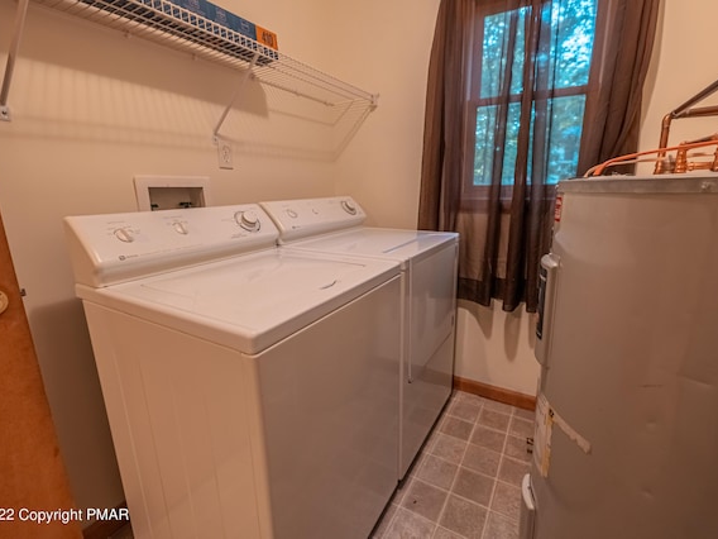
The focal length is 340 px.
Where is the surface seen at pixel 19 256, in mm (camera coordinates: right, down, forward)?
(-1004, -39, 1049)

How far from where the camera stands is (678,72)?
1301mm

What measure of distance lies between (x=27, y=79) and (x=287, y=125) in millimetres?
1107

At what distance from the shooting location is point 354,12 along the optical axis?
204 cm

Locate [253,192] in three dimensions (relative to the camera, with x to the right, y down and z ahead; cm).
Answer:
(-54, -39, 176)

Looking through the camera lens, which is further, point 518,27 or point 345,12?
point 345,12

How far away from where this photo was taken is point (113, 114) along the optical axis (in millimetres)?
1219

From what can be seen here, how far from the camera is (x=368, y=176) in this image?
7.21ft

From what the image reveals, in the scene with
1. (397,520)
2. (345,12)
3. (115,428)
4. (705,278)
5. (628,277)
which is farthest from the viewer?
(345,12)

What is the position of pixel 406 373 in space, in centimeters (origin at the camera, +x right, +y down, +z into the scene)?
(19, 42, 134)

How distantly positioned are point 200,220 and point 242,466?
0.85 metres

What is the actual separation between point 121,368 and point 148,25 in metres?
1.16

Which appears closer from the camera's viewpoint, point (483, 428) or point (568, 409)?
point (568, 409)

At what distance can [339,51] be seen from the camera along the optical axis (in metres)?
2.14

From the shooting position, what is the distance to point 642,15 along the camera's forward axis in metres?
1.25

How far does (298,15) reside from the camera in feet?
6.31

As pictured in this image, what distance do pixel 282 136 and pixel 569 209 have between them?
159 cm

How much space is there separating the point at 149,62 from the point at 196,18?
0.27 meters

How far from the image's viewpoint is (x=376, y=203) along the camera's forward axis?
2198 millimetres

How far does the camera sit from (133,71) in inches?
49.8

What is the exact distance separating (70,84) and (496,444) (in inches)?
89.1

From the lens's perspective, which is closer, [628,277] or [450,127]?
[628,277]

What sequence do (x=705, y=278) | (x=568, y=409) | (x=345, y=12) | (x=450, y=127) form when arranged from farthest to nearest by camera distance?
(x=345, y=12) > (x=450, y=127) > (x=568, y=409) > (x=705, y=278)
